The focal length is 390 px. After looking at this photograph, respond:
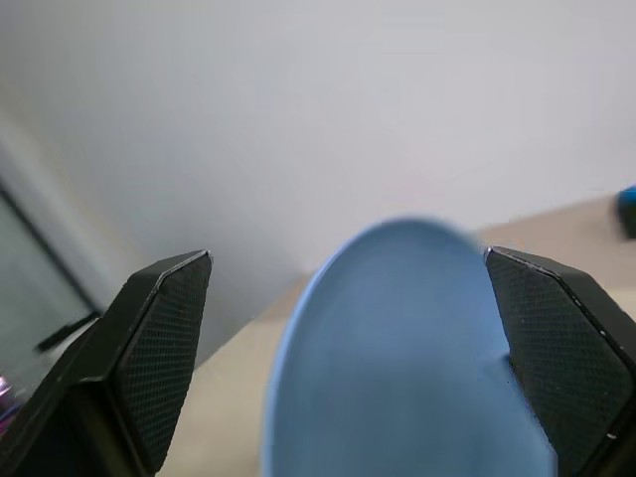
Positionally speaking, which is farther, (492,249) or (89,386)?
(492,249)

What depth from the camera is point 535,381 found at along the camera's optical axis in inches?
3.21

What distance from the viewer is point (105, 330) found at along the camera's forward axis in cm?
6.3

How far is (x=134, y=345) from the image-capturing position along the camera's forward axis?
6.2 cm

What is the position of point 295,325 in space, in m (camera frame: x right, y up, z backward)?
(-0.006, -0.029, -0.130)

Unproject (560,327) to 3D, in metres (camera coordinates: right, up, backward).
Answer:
(0.046, -0.017, -0.072)

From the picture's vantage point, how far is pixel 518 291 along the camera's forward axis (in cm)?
8.8

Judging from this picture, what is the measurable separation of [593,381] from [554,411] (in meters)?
0.01

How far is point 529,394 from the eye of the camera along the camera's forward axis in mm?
84

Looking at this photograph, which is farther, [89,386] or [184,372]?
[184,372]

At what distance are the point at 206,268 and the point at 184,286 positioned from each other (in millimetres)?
18

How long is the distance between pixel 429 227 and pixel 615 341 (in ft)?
0.31

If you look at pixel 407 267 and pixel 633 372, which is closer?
pixel 633 372

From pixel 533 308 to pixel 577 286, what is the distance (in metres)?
0.01

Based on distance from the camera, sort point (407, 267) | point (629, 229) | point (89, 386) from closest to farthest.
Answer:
point (89, 386) < point (407, 267) < point (629, 229)

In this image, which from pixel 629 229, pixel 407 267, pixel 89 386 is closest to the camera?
pixel 89 386

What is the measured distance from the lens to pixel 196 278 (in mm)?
91

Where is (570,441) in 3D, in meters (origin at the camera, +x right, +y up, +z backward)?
(0.047, -0.037, -0.070)

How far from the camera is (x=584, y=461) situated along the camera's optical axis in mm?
67

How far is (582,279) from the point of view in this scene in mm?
74

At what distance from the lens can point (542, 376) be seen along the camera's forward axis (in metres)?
0.08

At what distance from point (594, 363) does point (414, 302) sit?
3.42 inches
